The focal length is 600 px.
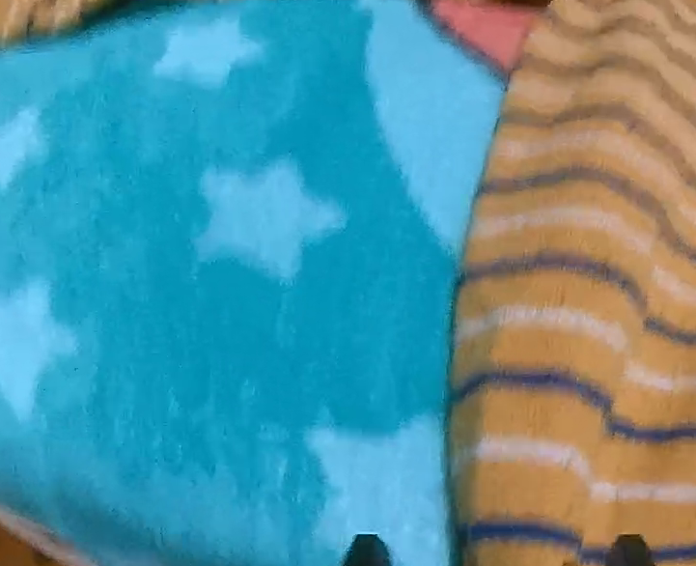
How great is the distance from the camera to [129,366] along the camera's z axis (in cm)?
21.3

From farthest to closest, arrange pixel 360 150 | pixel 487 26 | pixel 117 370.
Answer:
pixel 487 26, pixel 360 150, pixel 117 370

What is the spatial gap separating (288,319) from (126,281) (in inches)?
2.84

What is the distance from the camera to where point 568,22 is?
28.2cm

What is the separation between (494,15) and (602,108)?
0.098 m

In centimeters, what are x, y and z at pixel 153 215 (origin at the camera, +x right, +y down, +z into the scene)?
(-8.5, -3.1, 24.7)

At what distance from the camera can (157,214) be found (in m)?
0.248

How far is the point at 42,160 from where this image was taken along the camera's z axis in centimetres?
26.9

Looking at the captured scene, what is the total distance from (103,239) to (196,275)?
5.2cm

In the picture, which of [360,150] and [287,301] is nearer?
[287,301]

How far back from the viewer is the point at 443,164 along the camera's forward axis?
0.253 metres

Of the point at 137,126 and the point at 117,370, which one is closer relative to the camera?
the point at 117,370

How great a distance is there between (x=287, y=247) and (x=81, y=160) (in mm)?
123

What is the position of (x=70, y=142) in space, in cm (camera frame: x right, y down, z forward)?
(-14.3, -7.4, 27.3)

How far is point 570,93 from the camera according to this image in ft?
0.860

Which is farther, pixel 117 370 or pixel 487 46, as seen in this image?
pixel 487 46

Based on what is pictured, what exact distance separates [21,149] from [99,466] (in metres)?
0.175

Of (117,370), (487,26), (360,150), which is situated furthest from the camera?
(487,26)

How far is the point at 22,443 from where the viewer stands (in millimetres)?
203

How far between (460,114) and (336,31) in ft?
0.292

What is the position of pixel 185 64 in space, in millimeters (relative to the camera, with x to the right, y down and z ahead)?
(-90, -116, 293)

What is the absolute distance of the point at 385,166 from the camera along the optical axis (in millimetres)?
253

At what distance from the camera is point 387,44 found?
0.970 ft
